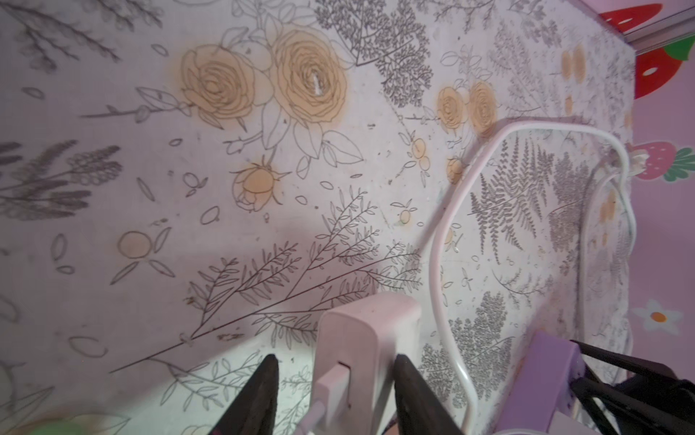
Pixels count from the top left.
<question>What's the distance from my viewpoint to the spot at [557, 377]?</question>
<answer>approx. 22.0 cm</answer>
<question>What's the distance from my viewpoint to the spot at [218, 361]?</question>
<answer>approx. 10.2 cm</answer>
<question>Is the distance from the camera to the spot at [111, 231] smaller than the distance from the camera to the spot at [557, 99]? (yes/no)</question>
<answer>yes</answer>
